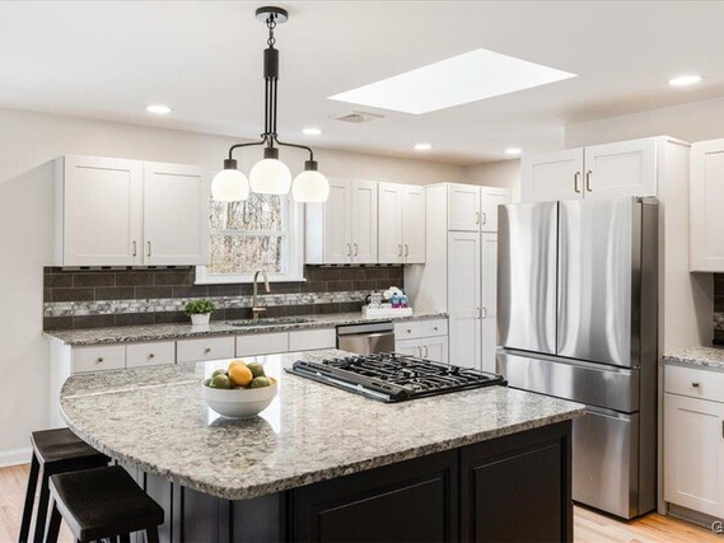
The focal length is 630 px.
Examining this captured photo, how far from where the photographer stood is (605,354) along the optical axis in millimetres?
3588

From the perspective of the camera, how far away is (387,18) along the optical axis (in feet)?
8.58

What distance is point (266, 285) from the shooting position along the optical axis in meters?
5.08

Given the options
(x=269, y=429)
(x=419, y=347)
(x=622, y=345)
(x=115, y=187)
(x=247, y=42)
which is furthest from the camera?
(x=419, y=347)

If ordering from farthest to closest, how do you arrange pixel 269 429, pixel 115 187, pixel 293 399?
pixel 115 187, pixel 293 399, pixel 269 429

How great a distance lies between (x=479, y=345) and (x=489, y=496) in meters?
3.95

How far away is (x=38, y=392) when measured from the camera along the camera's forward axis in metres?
4.37

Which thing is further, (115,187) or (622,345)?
(115,187)

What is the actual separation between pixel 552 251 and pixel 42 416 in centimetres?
364

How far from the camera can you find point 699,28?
275 cm

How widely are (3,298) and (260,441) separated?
3.20m

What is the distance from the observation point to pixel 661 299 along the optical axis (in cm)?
366

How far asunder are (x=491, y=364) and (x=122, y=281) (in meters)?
3.45

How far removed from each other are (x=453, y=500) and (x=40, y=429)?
3.45 m

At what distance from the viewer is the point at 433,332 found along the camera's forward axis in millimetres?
5630

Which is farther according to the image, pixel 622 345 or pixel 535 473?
pixel 622 345

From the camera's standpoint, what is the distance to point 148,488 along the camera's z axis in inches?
92.0

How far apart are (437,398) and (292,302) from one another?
10.8 ft

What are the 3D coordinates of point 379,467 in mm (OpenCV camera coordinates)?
(50, 556, 1789)

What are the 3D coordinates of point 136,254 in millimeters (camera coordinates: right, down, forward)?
(-1586, -116, 4404)

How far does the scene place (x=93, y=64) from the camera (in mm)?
3212

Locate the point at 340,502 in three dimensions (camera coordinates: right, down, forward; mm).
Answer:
(-59, 635, 1725)

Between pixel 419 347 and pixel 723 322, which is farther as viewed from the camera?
pixel 419 347
